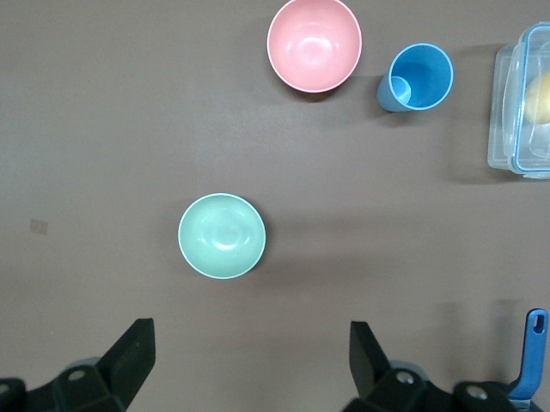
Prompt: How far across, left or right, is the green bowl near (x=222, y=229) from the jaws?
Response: Left: 7.8cm.

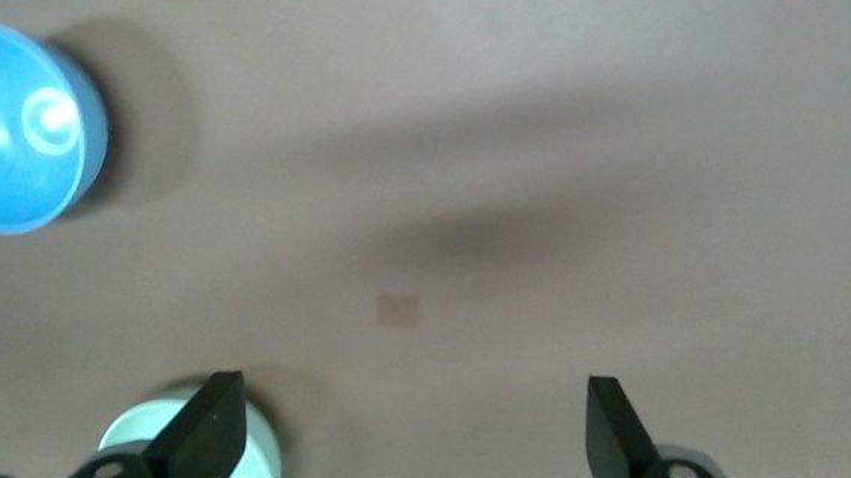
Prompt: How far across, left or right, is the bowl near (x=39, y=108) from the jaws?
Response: Left: 28.0cm.

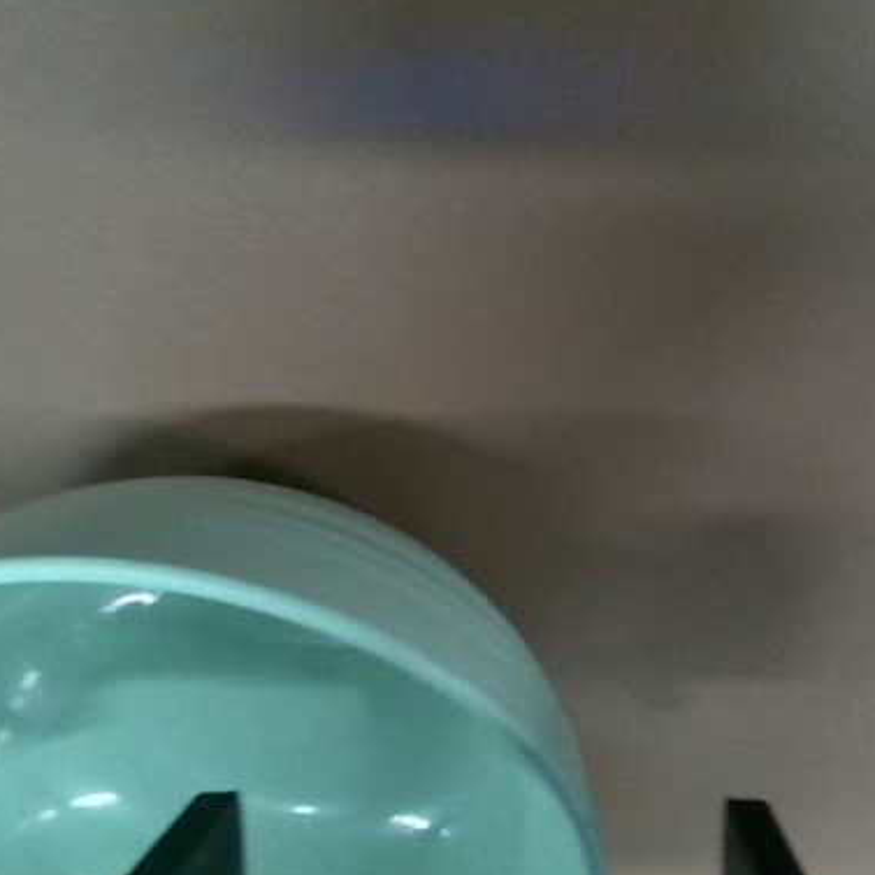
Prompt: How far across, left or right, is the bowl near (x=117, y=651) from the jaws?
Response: Left: 7.8cm.

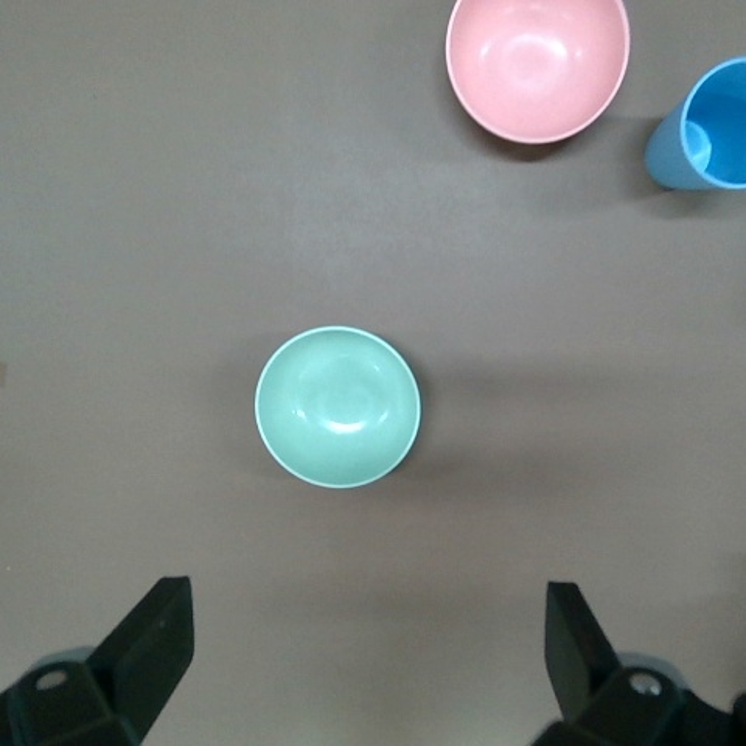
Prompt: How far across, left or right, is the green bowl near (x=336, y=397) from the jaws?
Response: Left: 5.5cm.

